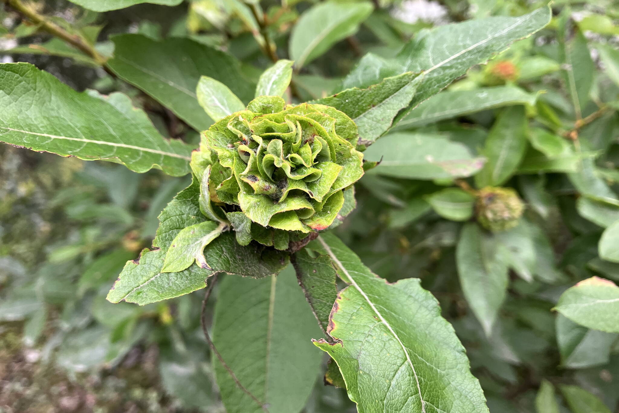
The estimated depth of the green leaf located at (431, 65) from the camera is 10 cm.
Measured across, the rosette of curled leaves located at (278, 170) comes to 3 cm.
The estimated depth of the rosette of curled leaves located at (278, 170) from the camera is 8 cm.
